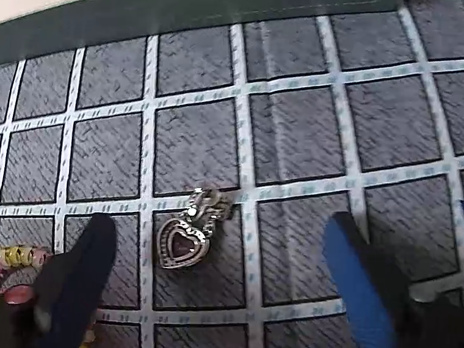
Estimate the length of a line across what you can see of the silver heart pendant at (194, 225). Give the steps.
True span ≈ 3.5 cm
Opposite edges: (163, 268), (220, 191)
Span in the image = √((220 − 163)² + (268 − 191)²) = 96 px
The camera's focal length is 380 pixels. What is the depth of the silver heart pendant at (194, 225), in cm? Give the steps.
Depth = focal length × true span ÷ span in the image = 380 × 3.5 ÷ 96 = 13.9 cm
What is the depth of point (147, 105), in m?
0.157
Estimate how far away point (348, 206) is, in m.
0.125
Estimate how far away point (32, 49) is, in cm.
17.6
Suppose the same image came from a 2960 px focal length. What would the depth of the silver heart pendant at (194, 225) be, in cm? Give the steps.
Depth = focal length × true span ÷ span in the image = 2960 × 3.5 ÷ 96 = 107.9 cm
